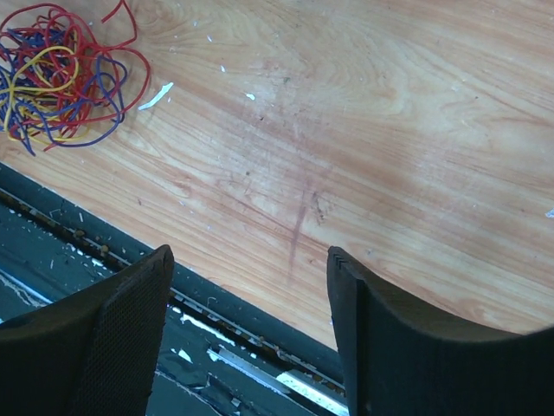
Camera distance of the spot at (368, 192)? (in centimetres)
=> 23.6 centimetres
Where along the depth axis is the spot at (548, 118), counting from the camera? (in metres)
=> 0.200 metres
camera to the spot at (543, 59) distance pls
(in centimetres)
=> 19.5 centimetres
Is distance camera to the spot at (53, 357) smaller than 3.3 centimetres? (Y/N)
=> N
